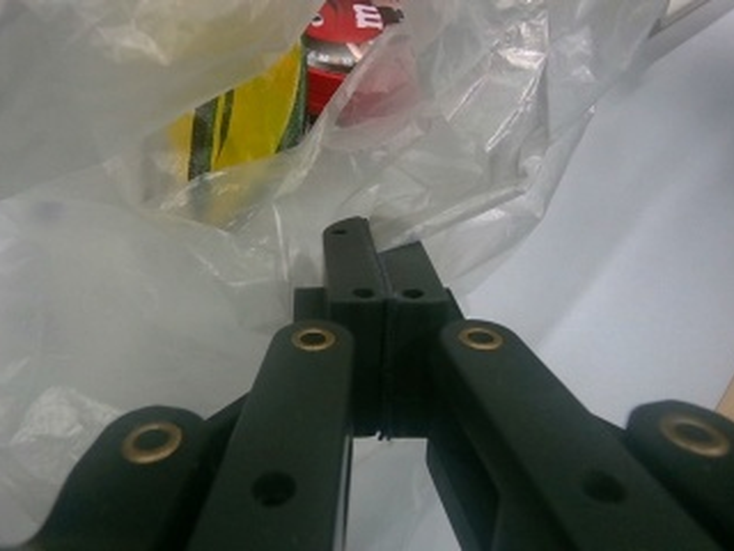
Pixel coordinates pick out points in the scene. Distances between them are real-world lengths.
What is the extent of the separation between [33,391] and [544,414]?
15.9 centimetres

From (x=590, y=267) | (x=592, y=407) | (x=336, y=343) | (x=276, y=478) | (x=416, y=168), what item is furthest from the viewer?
(x=590, y=267)

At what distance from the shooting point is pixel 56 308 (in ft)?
0.545

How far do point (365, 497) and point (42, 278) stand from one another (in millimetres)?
136

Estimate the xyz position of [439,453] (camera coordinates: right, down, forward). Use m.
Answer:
(0.011, 0.029, 0.081)

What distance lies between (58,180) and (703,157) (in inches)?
13.77

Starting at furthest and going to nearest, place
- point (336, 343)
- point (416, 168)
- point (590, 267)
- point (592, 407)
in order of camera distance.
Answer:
point (590, 267), point (592, 407), point (416, 168), point (336, 343)

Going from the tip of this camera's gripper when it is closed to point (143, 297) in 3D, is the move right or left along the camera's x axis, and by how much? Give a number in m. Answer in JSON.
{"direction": "left", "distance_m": 0.077}

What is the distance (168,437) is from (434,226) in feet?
0.359

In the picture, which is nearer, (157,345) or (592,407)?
(157,345)

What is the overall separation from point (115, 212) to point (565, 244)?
202 mm

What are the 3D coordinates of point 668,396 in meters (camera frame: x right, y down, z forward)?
(0.124, 0.050, 0.214)

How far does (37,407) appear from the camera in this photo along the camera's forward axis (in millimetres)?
149

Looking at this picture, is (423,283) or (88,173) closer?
(423,283)

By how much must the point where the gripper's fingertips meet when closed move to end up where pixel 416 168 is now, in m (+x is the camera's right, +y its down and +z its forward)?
(0.018, -0.029, 0.051)

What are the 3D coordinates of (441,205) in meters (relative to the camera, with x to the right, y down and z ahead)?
(0.023, -0.022, 0.156)

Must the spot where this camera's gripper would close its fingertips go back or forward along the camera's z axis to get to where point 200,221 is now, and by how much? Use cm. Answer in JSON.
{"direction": "forward", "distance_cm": 7.7}

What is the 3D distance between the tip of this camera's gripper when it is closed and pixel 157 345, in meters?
0.095

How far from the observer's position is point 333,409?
62mm

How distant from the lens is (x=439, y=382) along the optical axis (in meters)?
0.076

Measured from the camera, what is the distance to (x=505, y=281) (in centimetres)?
22.6

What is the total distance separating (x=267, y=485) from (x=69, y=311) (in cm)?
14.8

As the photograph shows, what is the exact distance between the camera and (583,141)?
0.296 m

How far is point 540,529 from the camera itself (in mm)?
49

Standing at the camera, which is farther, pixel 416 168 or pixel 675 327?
pixel 675 327

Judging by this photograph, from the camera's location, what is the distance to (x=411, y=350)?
0.086 meters

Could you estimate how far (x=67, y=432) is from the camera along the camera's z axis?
148mm
